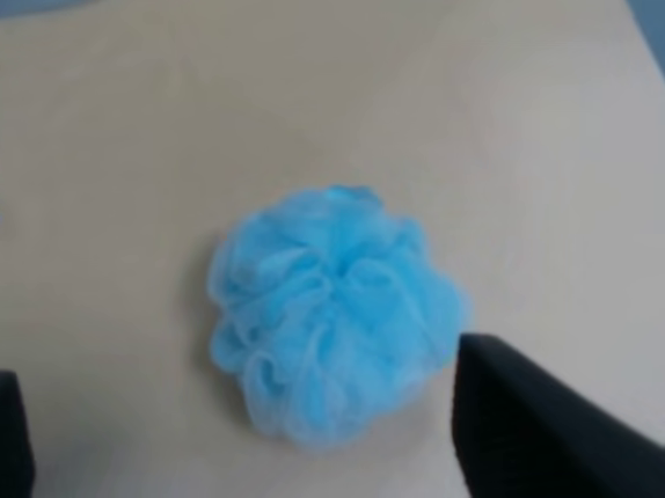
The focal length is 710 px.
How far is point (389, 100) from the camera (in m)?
0.52
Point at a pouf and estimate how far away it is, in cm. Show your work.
Pixel: (331, 307)
Edges: (262, 211), (391, 409)
Span in pixels = √((391 - 262)² + (409 - 211)²) = 236 px
Physical span ≈ 12.3 cm
Distance from the camera = focal length · physical span / span in pixels = 710 · 12.3 / 236 = 37.0 cm
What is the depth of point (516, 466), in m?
0.09
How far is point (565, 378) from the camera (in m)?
0.42
